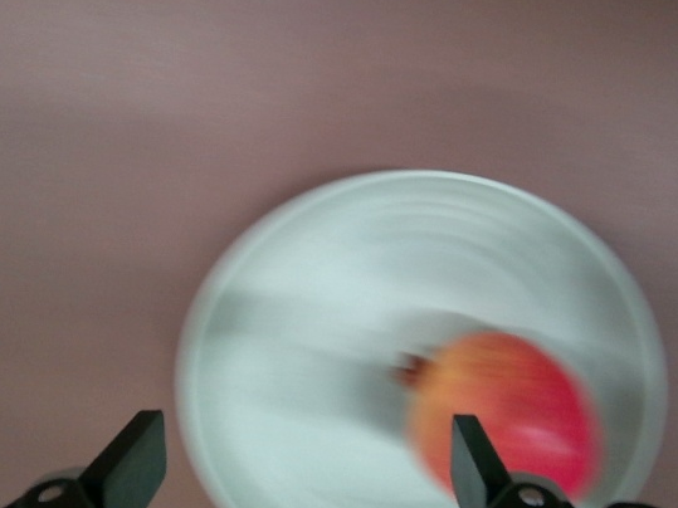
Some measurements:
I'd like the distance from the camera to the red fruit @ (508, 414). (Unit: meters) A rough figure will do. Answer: about 0.18 meters
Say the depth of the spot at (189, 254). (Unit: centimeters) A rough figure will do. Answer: about 25 centimeters
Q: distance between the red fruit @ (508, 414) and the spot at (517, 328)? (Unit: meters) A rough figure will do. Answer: about 0.07 meters
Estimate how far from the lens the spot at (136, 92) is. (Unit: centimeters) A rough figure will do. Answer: about 24 centimeters
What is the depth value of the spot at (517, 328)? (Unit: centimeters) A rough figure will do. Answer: about 24 centimeters
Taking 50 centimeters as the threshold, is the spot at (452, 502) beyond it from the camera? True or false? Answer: false
